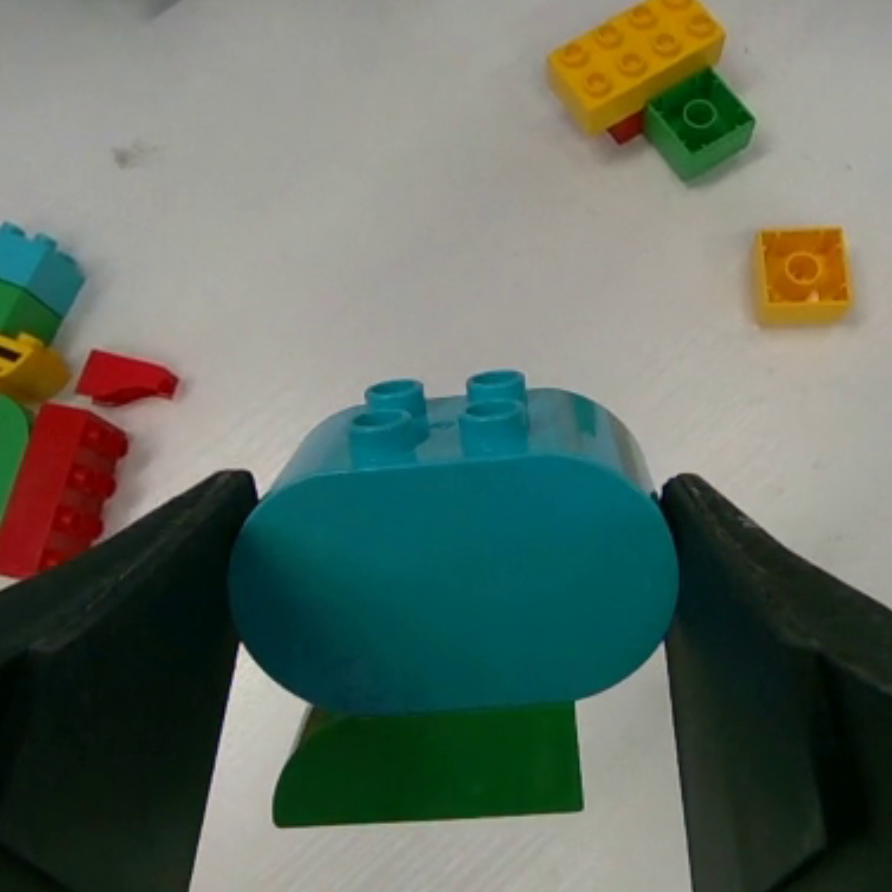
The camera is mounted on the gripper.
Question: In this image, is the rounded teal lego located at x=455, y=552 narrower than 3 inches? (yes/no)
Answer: Yes

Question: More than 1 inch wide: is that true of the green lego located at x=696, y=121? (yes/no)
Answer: Yes

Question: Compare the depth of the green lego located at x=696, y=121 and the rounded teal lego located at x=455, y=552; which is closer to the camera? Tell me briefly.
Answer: The rounded teal lego, it seems.

